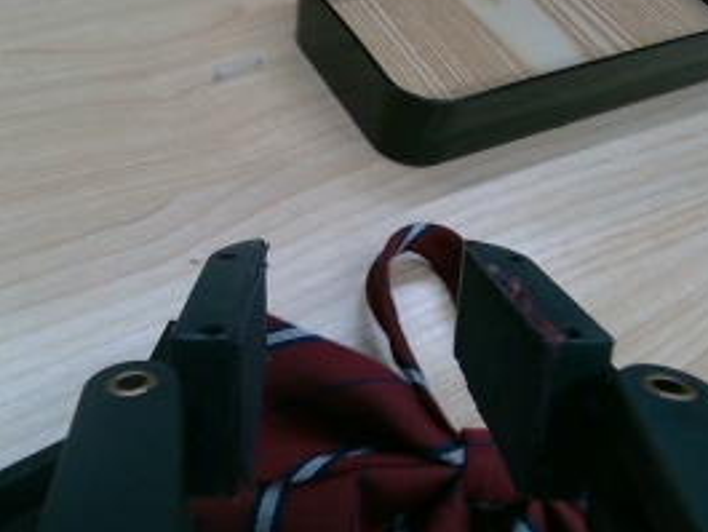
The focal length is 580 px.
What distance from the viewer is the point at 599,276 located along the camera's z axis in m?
0.196

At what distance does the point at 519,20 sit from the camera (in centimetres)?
25.8

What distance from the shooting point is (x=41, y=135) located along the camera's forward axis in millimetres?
192

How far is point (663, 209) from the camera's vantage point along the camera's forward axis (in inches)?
8.61

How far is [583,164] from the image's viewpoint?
0.226 metres

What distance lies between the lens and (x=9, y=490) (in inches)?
2.35

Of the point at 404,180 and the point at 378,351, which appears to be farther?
the point at 404,180

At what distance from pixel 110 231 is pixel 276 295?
0.056 m

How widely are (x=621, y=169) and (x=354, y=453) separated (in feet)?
0.514

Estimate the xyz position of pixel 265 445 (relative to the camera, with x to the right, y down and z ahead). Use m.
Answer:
(-0.021, 0.043, 0.138)

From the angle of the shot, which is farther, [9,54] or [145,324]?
[9,54]

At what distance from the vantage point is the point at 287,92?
22.4 cm

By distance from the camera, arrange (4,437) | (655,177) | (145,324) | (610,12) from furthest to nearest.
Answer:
(610,12) → (655,177) → (145,324) → (4,437)

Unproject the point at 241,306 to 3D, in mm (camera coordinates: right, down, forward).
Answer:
(-16, 6, 81)

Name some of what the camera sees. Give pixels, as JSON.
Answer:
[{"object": "bow tie", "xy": [343, 471]}]

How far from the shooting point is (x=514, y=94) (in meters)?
0.199

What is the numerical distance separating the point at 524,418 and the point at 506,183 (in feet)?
0.475

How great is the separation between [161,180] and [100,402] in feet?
0.453
